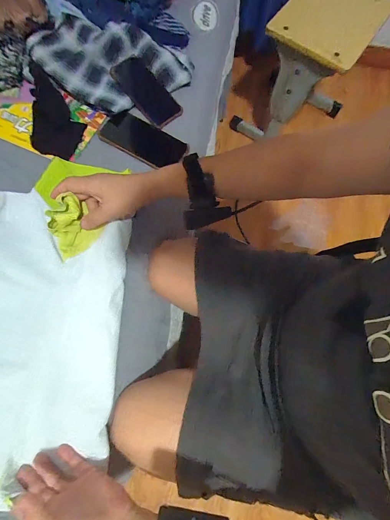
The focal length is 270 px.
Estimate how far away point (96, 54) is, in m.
0.501
